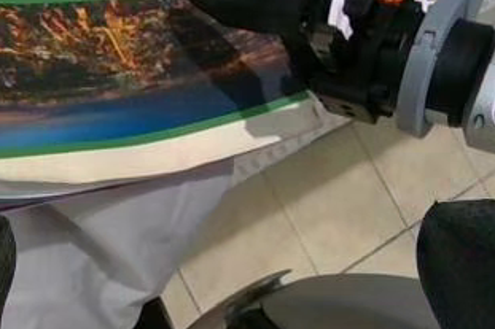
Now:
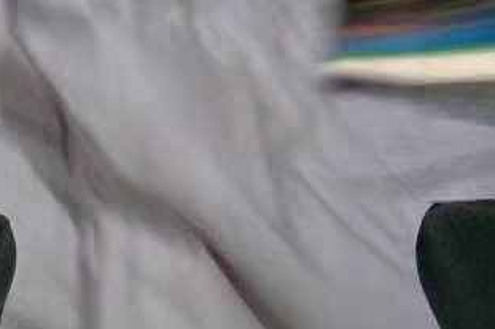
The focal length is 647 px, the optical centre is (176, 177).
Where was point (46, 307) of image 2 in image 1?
out of view
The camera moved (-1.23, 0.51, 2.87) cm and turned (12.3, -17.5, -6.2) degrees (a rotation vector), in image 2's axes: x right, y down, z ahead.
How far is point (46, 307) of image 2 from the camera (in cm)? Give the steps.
Same point in image 1: out of view, so can't triangulate
Depth: about 25.2 cm
